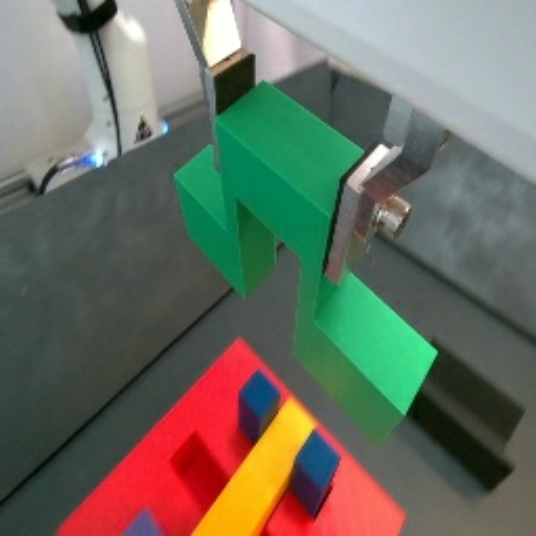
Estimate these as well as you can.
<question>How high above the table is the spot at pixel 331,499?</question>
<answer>It's 0.053 m up.</answer>
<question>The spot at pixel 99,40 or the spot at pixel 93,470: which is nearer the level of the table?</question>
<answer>The spot at pixel 93,470 is lower.</answer>
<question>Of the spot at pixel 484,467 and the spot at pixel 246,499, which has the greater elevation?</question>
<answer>It's the spot at pixel 246,499.</answer>
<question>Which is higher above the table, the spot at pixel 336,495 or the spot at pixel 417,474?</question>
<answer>It's the spot at pixel 336,495.</answer>
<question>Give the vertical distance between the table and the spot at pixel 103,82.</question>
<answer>Its height is 0.185 m.</answer>
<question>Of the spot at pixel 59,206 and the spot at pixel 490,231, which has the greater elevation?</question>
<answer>The spot at pixel 59,206 is higher.</answer>
